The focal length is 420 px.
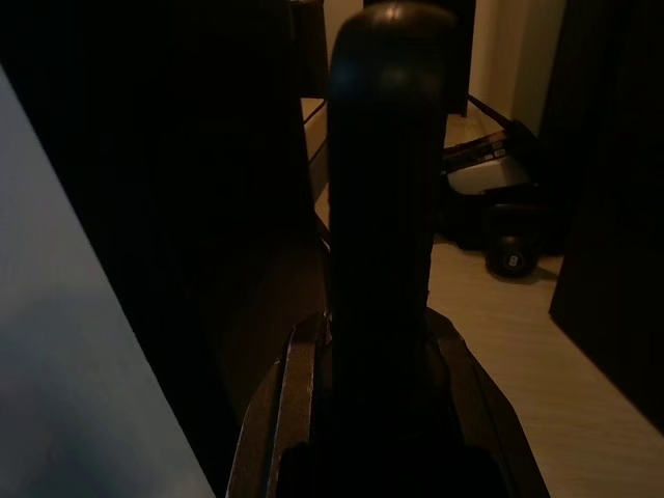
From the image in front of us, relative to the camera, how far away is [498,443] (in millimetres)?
67

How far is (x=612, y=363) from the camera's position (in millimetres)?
885

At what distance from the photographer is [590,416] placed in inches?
33.21

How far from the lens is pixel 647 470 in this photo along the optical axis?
767mm

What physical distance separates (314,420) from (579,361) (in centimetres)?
107.5

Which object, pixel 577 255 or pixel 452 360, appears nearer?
pixel 452 360

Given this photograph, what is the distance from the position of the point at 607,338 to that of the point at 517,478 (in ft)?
3.310

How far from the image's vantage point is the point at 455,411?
0.070 metres

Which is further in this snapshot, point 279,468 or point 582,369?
point 582,369

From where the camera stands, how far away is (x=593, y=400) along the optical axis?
2.855 feet

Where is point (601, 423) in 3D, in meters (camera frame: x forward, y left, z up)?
(0.832, -0.538, -0.360)

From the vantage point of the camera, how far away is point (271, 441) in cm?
6.8

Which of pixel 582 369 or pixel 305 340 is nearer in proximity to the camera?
pixel 305 340

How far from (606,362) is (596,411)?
11.3 centimetres

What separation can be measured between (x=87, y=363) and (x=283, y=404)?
6.66 inches

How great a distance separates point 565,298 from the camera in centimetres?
99.9

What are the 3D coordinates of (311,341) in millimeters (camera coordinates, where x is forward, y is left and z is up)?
(83, 4, -19)

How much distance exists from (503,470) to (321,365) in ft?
0.110

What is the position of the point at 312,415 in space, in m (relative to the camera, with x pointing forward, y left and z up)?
(0.070, 0.003, -0.029)

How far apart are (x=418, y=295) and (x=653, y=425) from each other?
3.419ft

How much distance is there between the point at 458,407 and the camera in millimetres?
71
